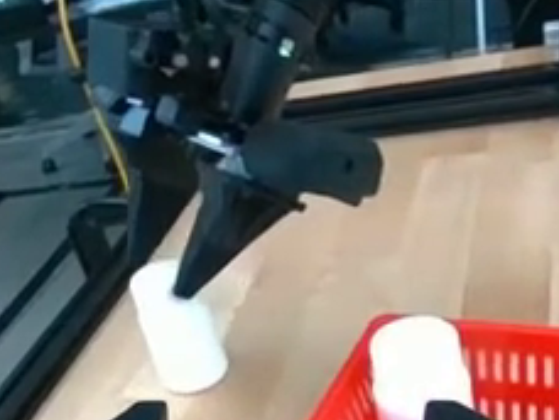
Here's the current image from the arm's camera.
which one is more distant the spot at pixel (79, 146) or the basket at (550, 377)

spot at pixel (79, 146)

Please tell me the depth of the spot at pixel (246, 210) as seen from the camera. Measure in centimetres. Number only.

41.3

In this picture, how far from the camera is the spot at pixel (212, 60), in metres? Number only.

0.396

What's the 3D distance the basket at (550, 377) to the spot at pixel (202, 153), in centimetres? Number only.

20.7

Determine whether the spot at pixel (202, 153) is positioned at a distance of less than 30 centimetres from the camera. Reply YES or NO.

NO.

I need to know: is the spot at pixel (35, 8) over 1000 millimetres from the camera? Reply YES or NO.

YES.

